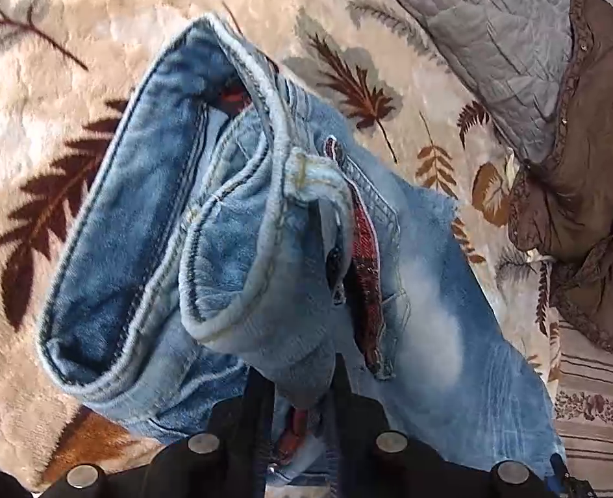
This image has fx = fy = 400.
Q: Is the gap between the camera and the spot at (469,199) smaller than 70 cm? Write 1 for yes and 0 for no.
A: 1
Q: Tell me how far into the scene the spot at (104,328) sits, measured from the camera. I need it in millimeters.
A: 148
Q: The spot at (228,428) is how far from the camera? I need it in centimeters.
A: 8.2
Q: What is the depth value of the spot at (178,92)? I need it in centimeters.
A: 18.3
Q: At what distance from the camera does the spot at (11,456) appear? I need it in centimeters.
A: 12.6
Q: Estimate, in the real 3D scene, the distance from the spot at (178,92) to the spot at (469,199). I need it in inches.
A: 15.7
